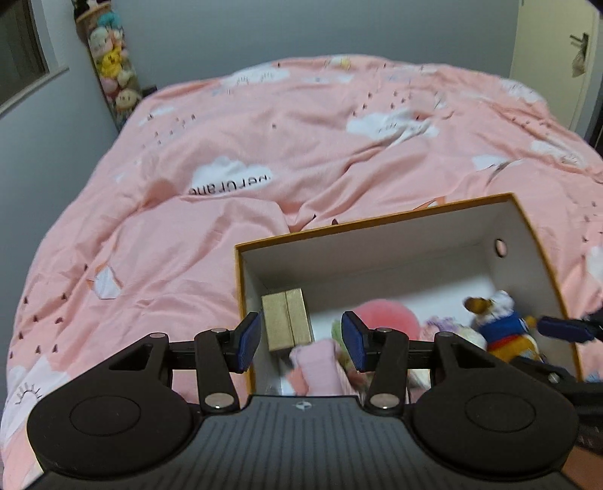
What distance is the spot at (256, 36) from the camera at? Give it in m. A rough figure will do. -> 1.46
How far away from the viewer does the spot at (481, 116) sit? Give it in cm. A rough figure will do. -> 64
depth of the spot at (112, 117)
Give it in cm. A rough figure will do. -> 156
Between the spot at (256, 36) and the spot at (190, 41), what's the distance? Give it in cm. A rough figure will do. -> 45
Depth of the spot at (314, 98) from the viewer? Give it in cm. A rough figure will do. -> 59
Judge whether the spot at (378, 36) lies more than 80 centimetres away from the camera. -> Yes.
